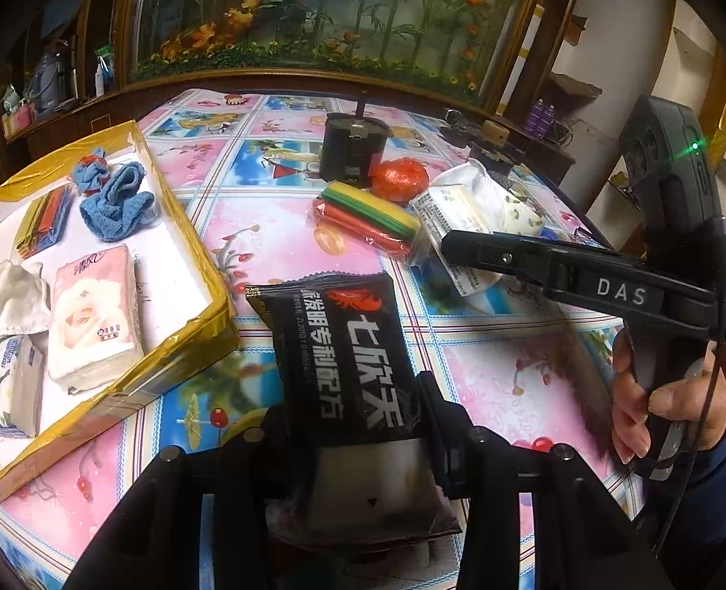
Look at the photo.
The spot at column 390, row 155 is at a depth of 0.354 meters.
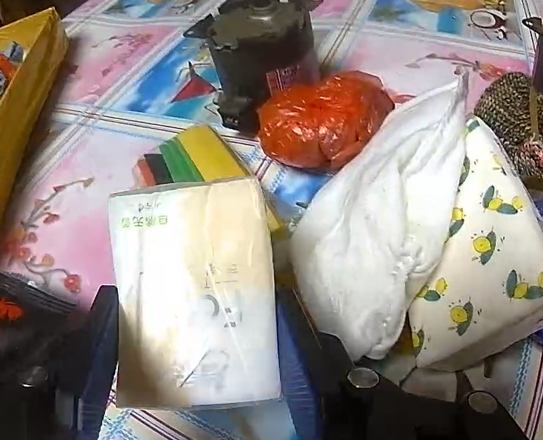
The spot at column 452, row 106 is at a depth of 0.140 meters.
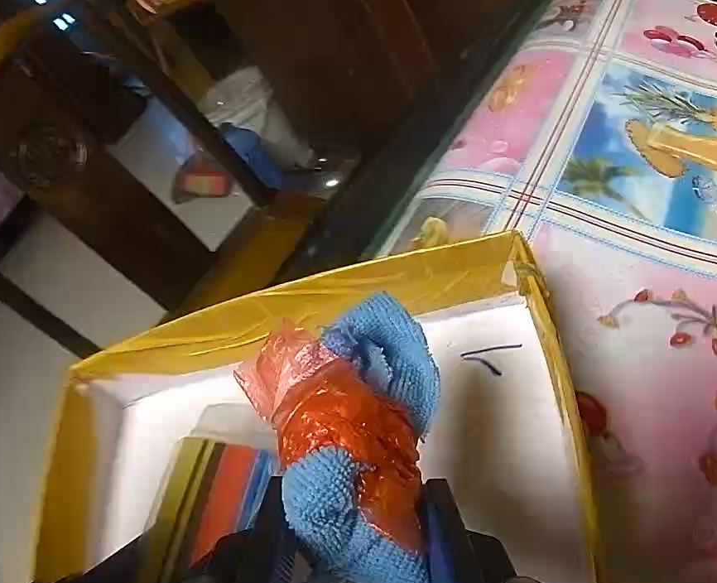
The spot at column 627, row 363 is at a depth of 0.182 meters.
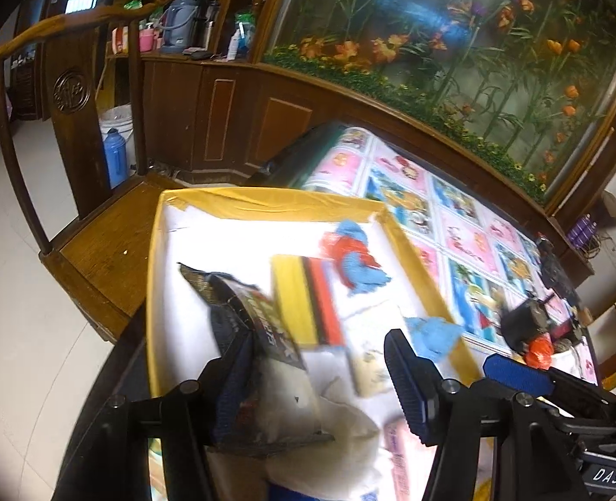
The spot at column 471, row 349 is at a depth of 0.252 meters.
